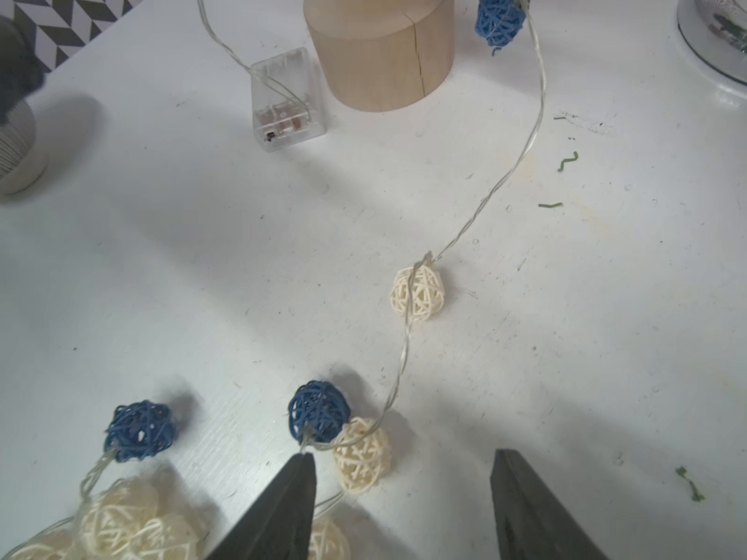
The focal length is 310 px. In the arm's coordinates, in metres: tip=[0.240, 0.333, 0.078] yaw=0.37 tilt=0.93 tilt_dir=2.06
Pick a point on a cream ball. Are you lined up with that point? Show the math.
Cream ball: at (363, 458)
Going straight down, the gripper lands at: (390, 458)
Gap right in the image ≈ -0.013 m
Gap up in the image ≈ 0.000 m
Image right, in the arm's axes = (cos(yaw), sin(yaw)) = (cos(0.37), sin(0.37)) = (0.932, 0.362)
Image up, in the arm's axes = (-sin(yaw), cos(yaw)) = (-0.362, 0.932)
Move = gap right · image right + gap up · image up = -0.013 · (0.932, 0.362) + 0.000 · (-0.362, 0.932) = (-0.012, -0.005) m
Goal = tip + move = (0.240, 0.333) + (-0.012, -0.005) = (0.228, 0.328) m
Length of the move = √((-0.012)² + (-0.005)²) = 0.013 m
Lined up (within 0.02 m)? 0.013 < 0.02, so yes
